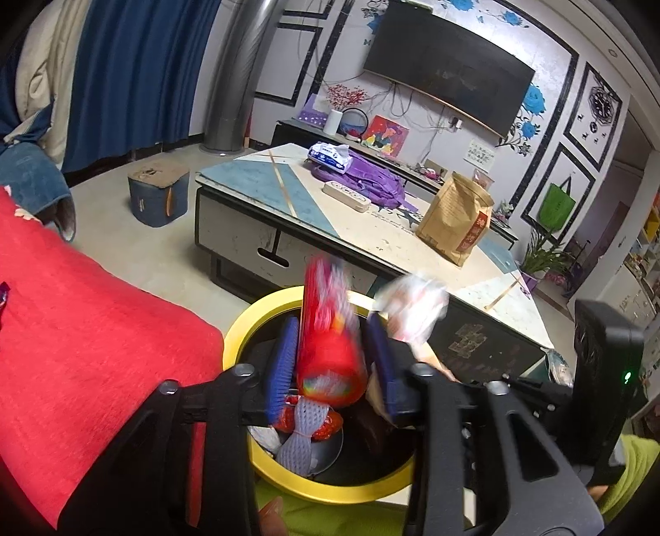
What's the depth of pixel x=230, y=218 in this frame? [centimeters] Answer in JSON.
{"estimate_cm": 70}
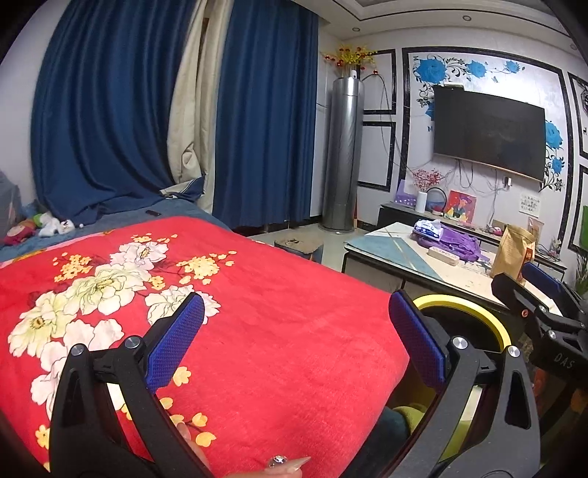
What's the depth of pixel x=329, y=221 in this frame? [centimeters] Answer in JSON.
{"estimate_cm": 260}
